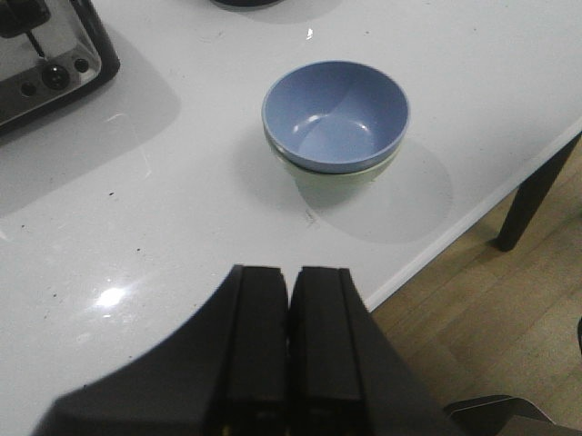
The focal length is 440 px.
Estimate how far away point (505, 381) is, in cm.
107.8
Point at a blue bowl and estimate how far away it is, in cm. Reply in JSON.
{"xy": [336, 113], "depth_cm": 46.7}
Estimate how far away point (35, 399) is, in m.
0.343
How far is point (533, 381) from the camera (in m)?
1.077
